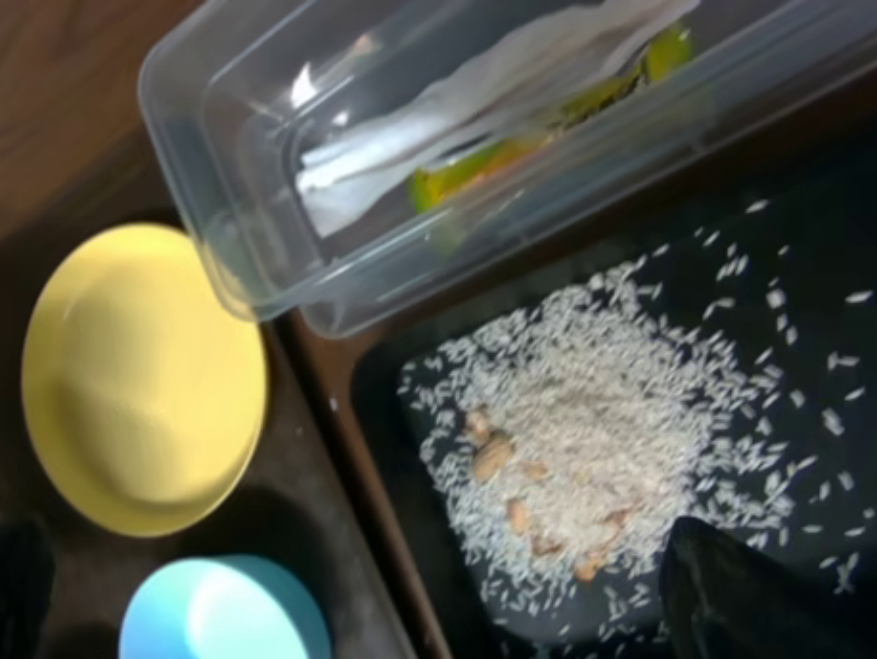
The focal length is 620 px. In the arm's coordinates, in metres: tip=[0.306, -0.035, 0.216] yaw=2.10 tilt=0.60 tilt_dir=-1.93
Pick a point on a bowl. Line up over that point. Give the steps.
Bowl: at (224, 621)
Spot straight below the gripper: (531, 425)
Offset right in the picture ≈ -0.173 m
Offset up in the picture ≈ -0.123 m
Picture right, in the arm's axes = (cos(yaw), sin(yaw)) = (cos(2.10), sin(2.10)) = (-0.505, 0.863)
Picture up, in the arm's axes = (-sin(yaw), cos(yaw)) = (-0.863, -0.505)
Move = offset right × picture right + offset up × picture up = -0.173 × (-0.505, 0.863) + (-0.123) × (-0.863, -0.505) = (0.194, -0.087) m
Goal = tip + move = (0.306, -0.035) + (0.194, -0.087) = (0.500, -0.122) m
Length of the move = √(0.194² + (-0.087)²) = 0.213 m
Lined up already (within 0.02 m)? 0.213 ≥ 0.02, so no
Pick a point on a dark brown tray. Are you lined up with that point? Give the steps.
Dark brown tray: at (284, 520)
Spot straight below the gripper: (531, 425)
Offset right in the picture ≈ -0.135 m
Offset up in the picture ≈ -0.060 m
Picture right, in the arm's axes = (cos(yaw), sin(yaw)) = (cos(2.10), sin(2.10)) = (-0.505, 0.863)
Picture up, in the arm's axes = (-sin(yaw), cos(yaw)) = (-0.863, -0.505)
Move = offset right × picture right + offset up × picture up = -0.135 × (-0.505, 0.863) + (-0.060) × (-0.863, -0.505) = (0.120, -0.086) m
Goal = tip + move = (0.306, -0.035) + (0.120, -0.086) = (0.426, -0.121) m
Length of the move = √(0.120² + (-0.086)²) = 0.148 m
Lined up (within 0.02 m)? 0.148 ≥ 0.02, so no
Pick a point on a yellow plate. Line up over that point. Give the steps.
Yellow plate: at (144, 363)
Spot straight below the gripper: (531, 425)
Offset right in the picture ≈ -0.232 m
Offset up in the picture ≈ 0.028 m
Picture right, in the arm's axes = (cos(yaw), sin(yaw)) = (cos(2.10), sin(2.10)) = (-0.505, 0.863)
Picture up, in the arm's axes = (-sin(yaw), cos(yaw)) = (-0.863, -0.505)
Move = offset right × picture right + offset up × picture up = -0.232 × (-0.505, 0.863) + 0.028 × (-0.863, -0.505) = (0.093, -0.214) m
Goal = tip + move = (0.306, -0.035) + (0.093, -0.214) = (0.399, -0.249) m
Length of the move = √(0.093² + (-0.214)²) = 0.233 m
Lined up already (within 0.02 m)? 0.233 ≥ 0.02, so no
